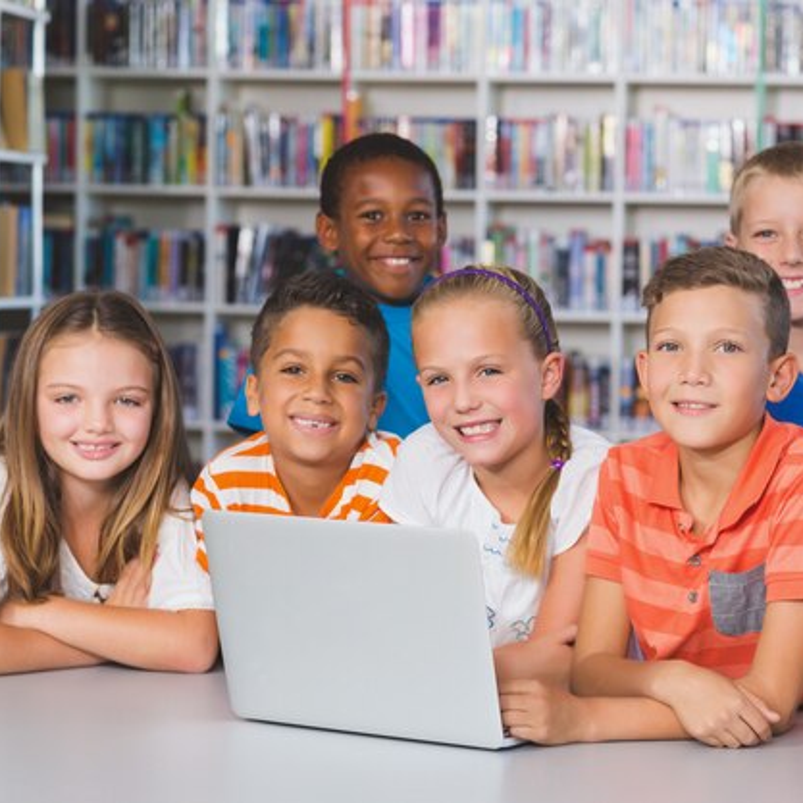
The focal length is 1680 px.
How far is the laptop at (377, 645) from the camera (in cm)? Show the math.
Edges: (204, 516), (514, 745)
Actual span ≈ 34.9 cm
Span in pixels = sqrt((514 - 204)^2 + (745 - 516)^2) = 385 px
Distance from the camera = focal length * actual span / span in pixels = 1680 * 34.9 / 385 = 152.3 cm
